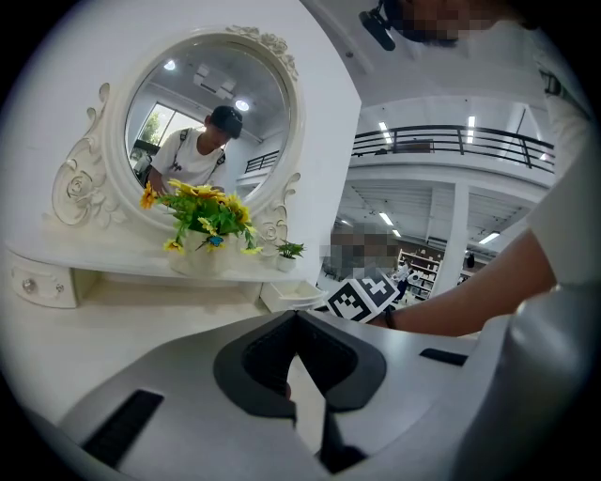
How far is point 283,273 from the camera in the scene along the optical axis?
389 millimetres

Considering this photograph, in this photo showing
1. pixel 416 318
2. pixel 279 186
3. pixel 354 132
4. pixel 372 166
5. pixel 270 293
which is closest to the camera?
pixel 416 318

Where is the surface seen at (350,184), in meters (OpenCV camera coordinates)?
(1.242, -1.343, 3.125)

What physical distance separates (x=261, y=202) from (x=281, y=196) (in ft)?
0.257

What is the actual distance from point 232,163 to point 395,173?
2729mm

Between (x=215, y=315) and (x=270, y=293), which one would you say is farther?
(x=270, y=293)

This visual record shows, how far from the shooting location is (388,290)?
178 mm

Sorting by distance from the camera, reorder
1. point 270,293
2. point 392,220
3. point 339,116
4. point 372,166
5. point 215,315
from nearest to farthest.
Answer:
point 215,315 → point 270,293 → point 339,116 → point 372,166 → point 392,220

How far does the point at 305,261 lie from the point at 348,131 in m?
0.784

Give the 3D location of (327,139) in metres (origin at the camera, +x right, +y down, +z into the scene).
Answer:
(0.130, -0.461, 0.555)

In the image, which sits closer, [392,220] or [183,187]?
[183,187]

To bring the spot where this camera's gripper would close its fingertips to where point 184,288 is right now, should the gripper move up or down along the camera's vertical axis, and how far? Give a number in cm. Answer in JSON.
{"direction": "down", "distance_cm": 6.3}

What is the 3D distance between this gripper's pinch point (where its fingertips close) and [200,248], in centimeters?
20.2

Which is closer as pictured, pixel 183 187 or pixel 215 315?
pixel 183 187

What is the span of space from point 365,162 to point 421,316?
9.932 ft

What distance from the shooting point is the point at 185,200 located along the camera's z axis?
0.598ft

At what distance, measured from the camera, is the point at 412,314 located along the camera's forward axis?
5.97 inches

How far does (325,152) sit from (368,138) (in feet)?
10.885

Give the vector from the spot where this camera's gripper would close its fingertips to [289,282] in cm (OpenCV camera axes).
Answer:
(-3.3, 6.6, 28.7)

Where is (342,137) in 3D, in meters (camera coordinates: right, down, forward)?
(0.234, -0.554, 0.642)

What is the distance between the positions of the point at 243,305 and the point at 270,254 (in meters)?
0.178

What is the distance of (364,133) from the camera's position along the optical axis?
271.1 cm

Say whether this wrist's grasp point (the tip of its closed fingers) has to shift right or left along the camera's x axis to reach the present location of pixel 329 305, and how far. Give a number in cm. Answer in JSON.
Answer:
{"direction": "right", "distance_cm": 3.9}

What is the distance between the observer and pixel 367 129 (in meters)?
3.534

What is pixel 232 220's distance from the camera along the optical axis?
0.719ft

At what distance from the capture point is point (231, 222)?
0.717ft

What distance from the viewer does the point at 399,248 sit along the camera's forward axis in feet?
17.637
